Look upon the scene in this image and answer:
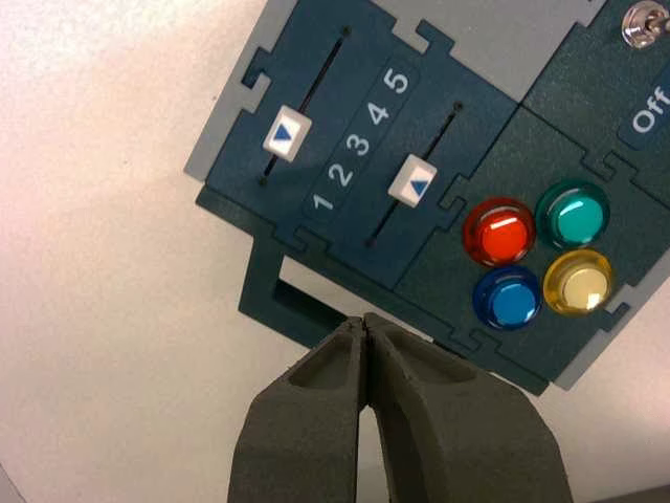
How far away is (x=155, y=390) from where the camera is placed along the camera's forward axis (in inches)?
13.15

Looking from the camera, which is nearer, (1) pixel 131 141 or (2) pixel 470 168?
(2) pixel 470 168

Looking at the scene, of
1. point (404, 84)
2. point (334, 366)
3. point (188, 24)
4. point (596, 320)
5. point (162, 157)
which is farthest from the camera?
point (162, 157)

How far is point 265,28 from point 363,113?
2.04 inches

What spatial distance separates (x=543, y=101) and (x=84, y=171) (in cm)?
26.5

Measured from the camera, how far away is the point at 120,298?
1.023ft

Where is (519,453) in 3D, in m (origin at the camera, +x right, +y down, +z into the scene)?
(0.028, 0.031, 0.069)

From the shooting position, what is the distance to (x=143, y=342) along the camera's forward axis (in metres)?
0.32

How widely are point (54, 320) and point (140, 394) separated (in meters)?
0.08

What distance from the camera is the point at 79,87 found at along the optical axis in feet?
0.89

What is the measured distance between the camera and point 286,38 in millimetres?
183

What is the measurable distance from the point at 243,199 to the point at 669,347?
1.056ft

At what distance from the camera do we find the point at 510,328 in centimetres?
21.4

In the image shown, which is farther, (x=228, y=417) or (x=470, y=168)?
(x=228, y=417)

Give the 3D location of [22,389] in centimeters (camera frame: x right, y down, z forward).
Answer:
(-23.3, 10.3, 33.4)

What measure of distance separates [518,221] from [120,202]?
23.9cm

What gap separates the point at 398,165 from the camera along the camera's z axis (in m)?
0.20

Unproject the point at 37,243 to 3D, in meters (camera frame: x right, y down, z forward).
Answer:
(-0.198, -0.005, 0.300)

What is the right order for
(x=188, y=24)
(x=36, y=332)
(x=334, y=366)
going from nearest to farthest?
(x=334, y=366) → (x=188, y=24) → (x=36, y=332)

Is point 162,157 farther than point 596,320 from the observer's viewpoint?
Yes

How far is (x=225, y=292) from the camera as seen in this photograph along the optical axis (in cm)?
31.1

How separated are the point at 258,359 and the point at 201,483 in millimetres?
125

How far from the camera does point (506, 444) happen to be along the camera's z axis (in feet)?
0.23
